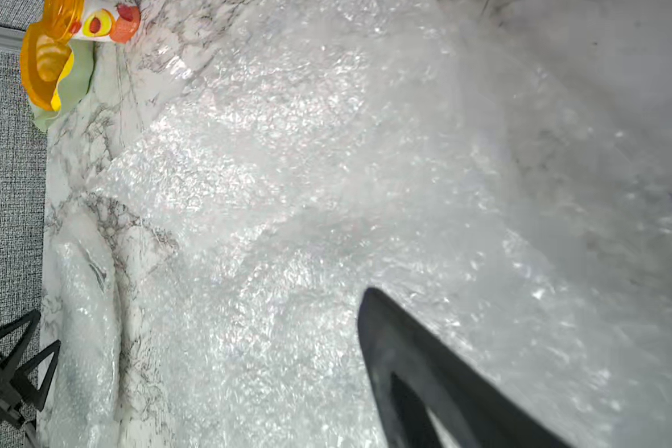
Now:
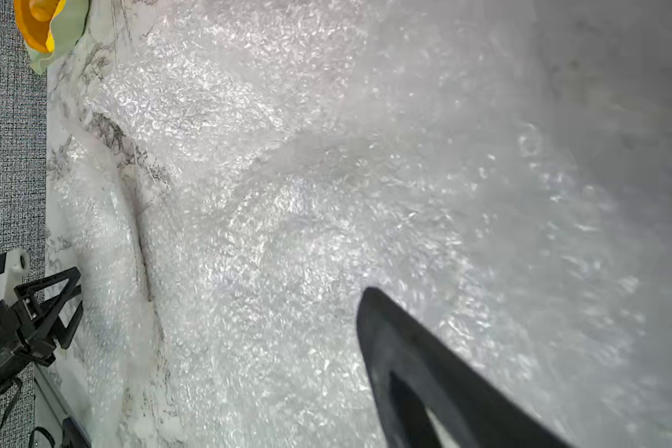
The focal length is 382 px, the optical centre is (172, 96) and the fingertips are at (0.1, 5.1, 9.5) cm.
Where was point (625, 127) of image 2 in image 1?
[588, 226]
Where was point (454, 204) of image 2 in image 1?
[451, 288]
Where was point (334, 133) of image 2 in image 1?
[337, 212]
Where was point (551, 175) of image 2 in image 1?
[532, 274]
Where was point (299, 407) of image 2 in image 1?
out of view
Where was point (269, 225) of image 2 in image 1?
[279, 297]
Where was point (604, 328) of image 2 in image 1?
[587, 413]
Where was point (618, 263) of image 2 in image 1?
[593, 356]
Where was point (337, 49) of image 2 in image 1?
[339, 140]
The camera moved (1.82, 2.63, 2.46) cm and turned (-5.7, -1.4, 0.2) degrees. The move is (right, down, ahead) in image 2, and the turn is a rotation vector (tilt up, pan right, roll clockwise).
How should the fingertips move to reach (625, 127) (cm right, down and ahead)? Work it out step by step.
Match in image 1: (588, 226)
Lens distortion: small, but non-square pixels can throw off triangulation
Estimated depth ≈ 14.1 cm
Right of the camera = (x − centre x) × depth ÷ focal length = (625 − 172) × 14.1 ÷ 382 = 16.7 cm
Down from the camera = (y − centre y) × depth ÷ focal length = (127 − 96) × 14.1 ÷ 382 = 1.1 cm
Offset = (right, down, depth) − fingertips = (16.7, 1.1, 14.1) − (0.1, 5.1, 9.5) = (16.6, -4.0, 4.6) cm
Is that point where the fingertips would close? no
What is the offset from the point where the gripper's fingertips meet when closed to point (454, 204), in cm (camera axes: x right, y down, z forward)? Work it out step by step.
Match in image 1: (451, 288)
Lens distortion: small, but non-square pixels can throw off triangulation
Estimated depth ≈ 18.4 cm
Right of the camera ≈ 13.6 cm
Down from the camera ≈ 4.9 cm
Offset = (right, down, depth) − fingertips = (13.6, 4.9, 18.4) − (0.1, 5.1, 9.5) = (13.5, -0.2, 8.9) cm
Is that point where the fingertips would close? no
